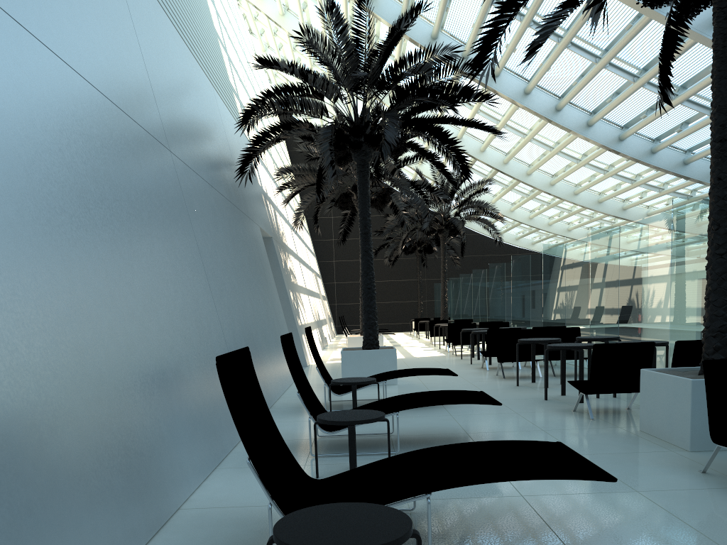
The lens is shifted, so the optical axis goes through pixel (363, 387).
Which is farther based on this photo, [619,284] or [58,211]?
[619,284]

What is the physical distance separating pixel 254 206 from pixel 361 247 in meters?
3.15

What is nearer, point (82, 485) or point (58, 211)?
point (82, 485)

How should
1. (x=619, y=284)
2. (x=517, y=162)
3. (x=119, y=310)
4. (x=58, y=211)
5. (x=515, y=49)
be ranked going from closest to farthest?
(x=58, y=211) → (x=119, y=310) → (x=619, y=284) → (x=515, y=49) → (x=517, y=162)

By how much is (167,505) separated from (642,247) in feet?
28.7

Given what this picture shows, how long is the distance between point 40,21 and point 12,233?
2064 mm

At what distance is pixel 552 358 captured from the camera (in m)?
11.9

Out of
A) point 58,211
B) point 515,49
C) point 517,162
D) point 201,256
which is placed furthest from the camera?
point 517,162

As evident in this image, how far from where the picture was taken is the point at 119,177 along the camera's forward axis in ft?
16.4

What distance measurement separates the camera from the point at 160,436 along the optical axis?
4.40 m

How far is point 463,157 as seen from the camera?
1073cm

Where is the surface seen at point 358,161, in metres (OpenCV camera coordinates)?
(-0.10, -4.09, 11.19)

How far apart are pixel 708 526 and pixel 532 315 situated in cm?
1325

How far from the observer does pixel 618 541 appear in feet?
11.5

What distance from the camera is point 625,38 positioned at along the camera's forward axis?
12.4m

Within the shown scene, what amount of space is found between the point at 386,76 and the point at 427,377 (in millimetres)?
5520

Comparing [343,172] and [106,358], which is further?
[343,172]

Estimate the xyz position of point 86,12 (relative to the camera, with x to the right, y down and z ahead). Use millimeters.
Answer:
(-2352, -3192, 5264)

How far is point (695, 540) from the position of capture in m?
3.49

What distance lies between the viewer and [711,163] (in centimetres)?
579

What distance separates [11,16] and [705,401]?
590 centimetres

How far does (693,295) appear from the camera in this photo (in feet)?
26.7

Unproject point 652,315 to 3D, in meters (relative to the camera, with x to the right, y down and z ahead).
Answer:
(4.54, -1.13, 9.71)
